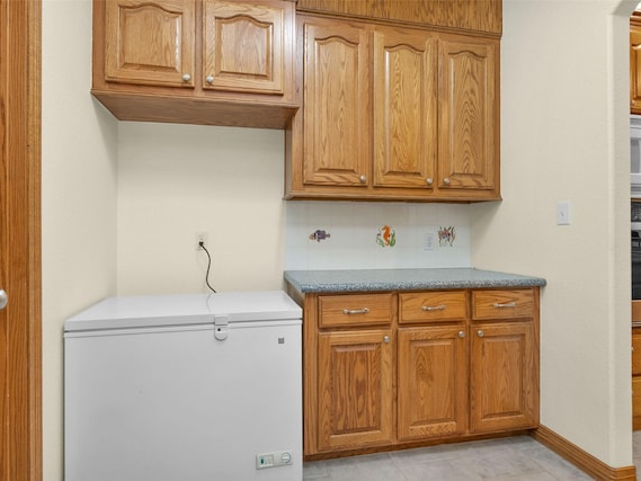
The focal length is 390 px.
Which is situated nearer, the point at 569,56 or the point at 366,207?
the point at 569,56

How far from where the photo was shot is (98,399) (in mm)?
1450

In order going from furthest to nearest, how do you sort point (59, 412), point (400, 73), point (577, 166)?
point (400, 73), point (577, 166), point (59, 412)

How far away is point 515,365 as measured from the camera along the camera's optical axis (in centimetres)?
202

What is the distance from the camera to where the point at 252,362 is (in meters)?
1.58

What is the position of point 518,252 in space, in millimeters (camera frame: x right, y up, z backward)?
(1101, -68, -2190)

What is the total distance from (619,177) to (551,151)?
37cm

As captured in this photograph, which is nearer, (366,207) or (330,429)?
(330,429)

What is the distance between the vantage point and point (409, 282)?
190 cm

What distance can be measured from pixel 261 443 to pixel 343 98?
1.68 meters

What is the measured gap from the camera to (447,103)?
221 cm

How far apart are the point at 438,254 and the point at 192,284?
1.55m

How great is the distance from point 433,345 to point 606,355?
708 millimetres

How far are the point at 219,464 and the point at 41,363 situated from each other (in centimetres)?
76

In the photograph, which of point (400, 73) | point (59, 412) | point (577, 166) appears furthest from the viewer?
point (400, 73)

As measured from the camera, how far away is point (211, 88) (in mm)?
1825

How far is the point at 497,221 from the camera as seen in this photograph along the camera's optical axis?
2.37 m

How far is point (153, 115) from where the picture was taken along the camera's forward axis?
2.04 m

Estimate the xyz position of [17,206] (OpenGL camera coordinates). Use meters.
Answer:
(-0.90, 0.10, -1.15)

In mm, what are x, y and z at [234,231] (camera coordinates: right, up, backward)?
(-496, 53, -2254)

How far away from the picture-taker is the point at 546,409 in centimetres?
200

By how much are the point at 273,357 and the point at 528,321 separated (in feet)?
4.42
